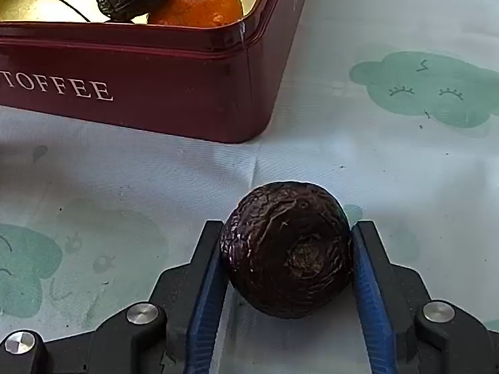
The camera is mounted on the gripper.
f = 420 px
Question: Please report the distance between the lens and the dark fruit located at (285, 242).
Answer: Approximately 104 mm.

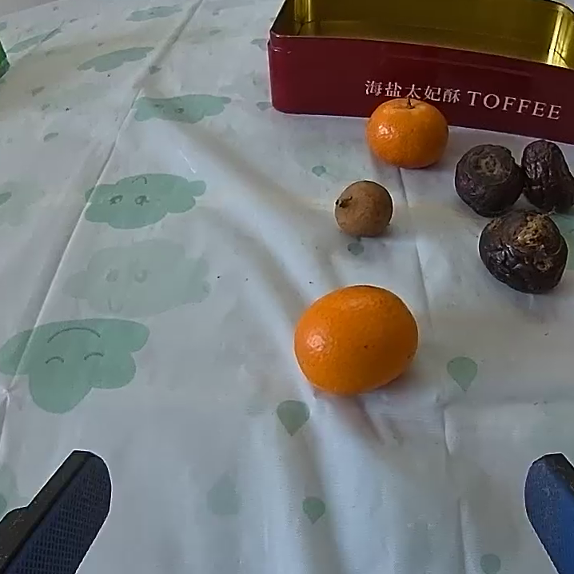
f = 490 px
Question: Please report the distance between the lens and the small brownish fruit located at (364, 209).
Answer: Approximately 204 mm.

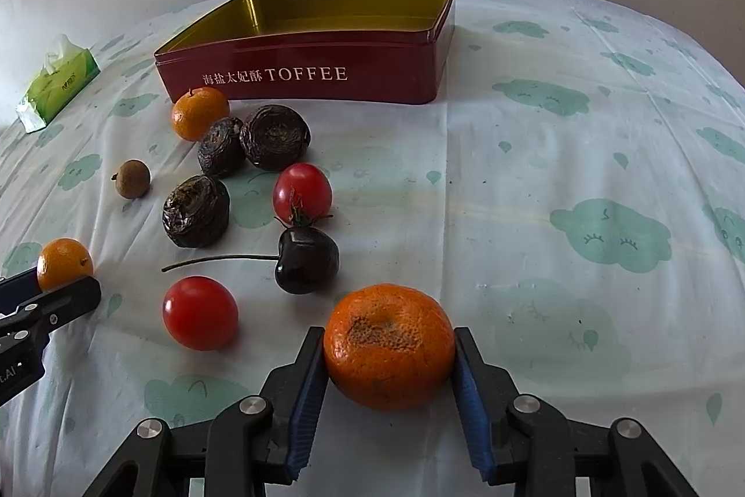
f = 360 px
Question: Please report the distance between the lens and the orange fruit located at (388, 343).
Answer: Approximately 96 mm.

